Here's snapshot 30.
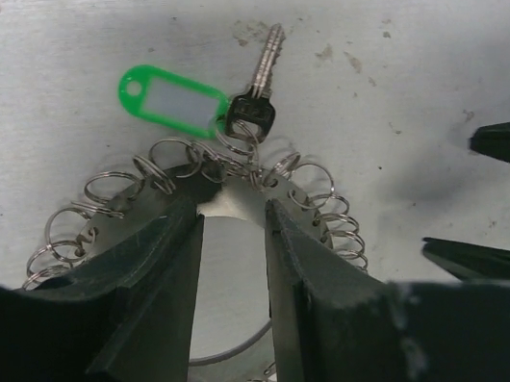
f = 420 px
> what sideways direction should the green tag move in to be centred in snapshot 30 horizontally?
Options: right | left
right
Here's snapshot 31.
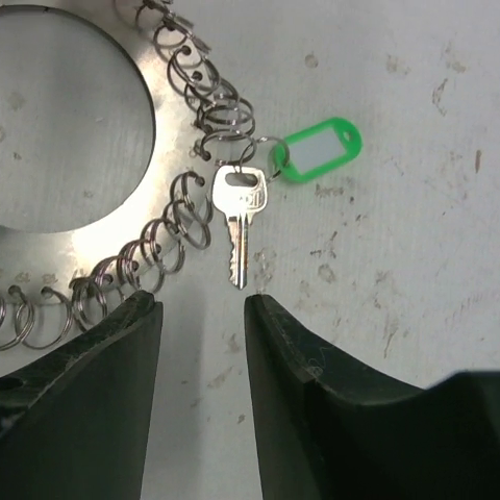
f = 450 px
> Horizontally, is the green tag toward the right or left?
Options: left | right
right
